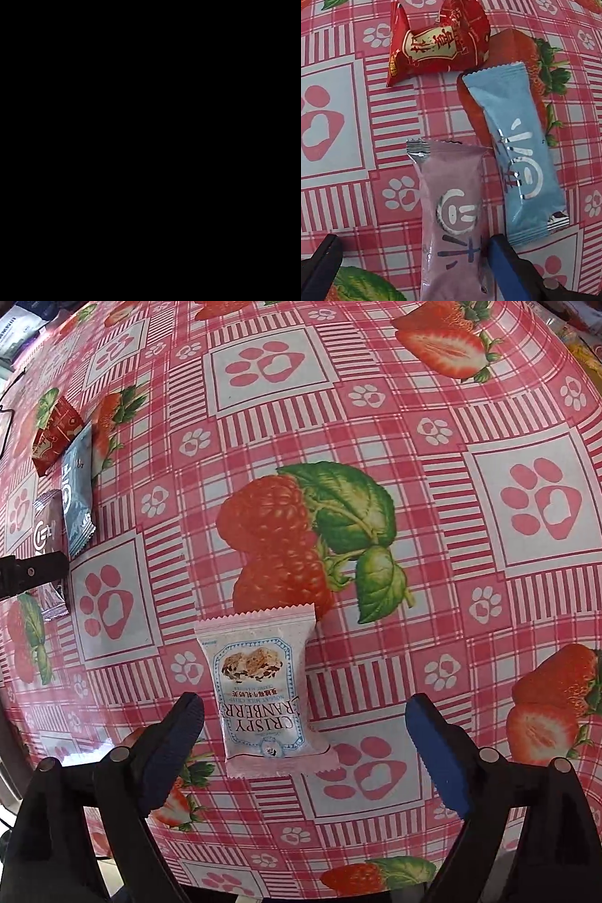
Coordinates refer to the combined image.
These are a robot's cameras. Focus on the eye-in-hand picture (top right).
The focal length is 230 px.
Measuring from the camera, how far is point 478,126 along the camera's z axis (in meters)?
0.133

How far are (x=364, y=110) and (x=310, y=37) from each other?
0.071 meters

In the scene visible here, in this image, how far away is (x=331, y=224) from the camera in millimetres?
114

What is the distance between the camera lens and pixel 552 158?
0.143 m

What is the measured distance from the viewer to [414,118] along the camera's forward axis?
5.04 inches

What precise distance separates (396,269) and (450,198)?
0.056m

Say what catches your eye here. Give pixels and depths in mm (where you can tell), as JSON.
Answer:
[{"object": "strawberry-print tablecloth", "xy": [309, 184], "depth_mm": 114}, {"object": "mauve snack packet", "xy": [451, 222], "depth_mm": 111}, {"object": "light blue packet", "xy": [516, 155]}, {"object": "red candy wrapper", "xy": [439, 40]}]

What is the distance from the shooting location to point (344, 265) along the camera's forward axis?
0.114 m

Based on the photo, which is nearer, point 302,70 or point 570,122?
point 302,70

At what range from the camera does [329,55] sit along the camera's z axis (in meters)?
0.121

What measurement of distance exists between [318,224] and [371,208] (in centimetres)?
3.6

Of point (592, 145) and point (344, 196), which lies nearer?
point (344, 196)

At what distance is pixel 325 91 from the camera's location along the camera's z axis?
0.119 m

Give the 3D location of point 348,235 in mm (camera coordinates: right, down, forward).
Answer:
(-59, 49, 116)

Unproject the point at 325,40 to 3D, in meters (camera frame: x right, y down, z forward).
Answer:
(-0.079, -0.076, 0.121)

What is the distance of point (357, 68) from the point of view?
4.89 inches

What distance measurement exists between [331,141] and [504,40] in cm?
12.9
